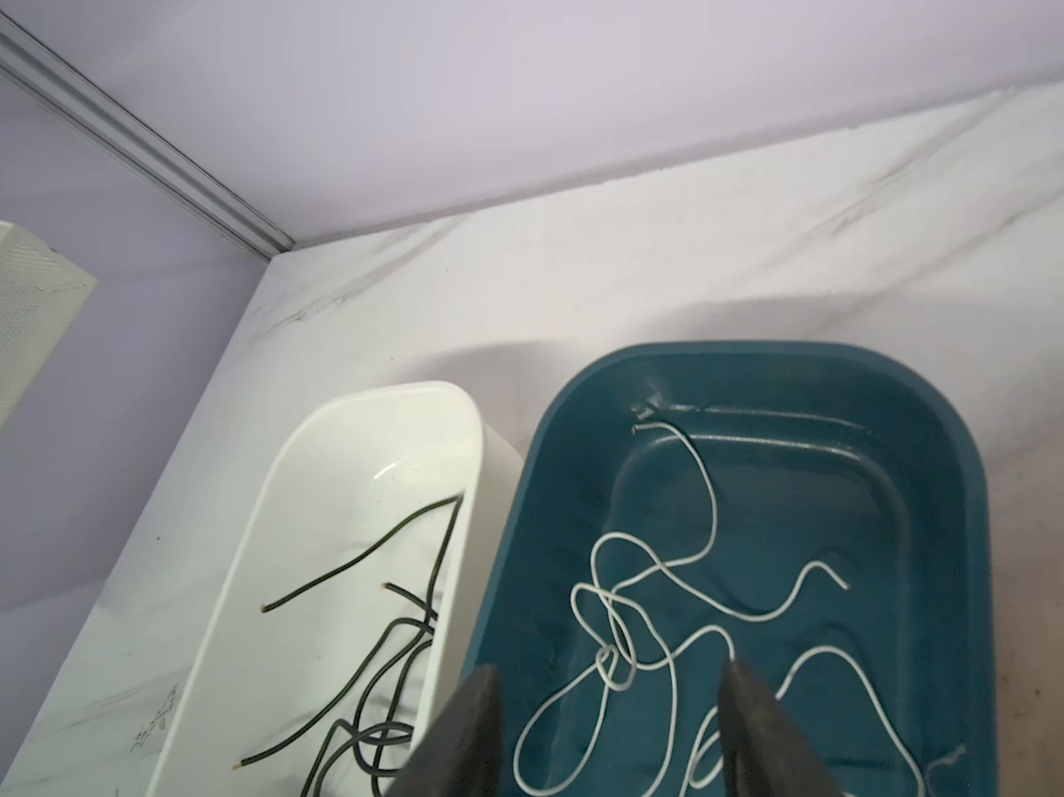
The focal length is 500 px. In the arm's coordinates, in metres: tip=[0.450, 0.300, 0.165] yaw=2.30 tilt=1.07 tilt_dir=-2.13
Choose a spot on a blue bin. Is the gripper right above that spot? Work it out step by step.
Blue bin: pixel (840, 455)
Where the gripper would land: (755, 704)
Error right in the image ~ 0.053 m
Error up in the image ~ 0.088 m
Image right, in the arm's axes = (cos(yaw), sin(yaw)) = (cos(2.30), sin(2.30)) = (-0.666, 0.746)
Image up, in the arm's axes = (-sin(yaw), cos(yaw)) = (-0.746, -0.666)
Move = error right * image right + error up * image up = 0.053 * (-0.666, 0.746) + 0.088 * (-0.746, -0.666) = (-0.101, -0.019) m
Target = tip + move = (0.450, 0.300) + (-0.101, -0.019) = (0.349, 0.281) m
Length of the move = sqrt((-0.101)**2 + (-0.019)**2) = 0.103 m
Lined up (within 0.02 m)? 0.103 >= 0.02, so no
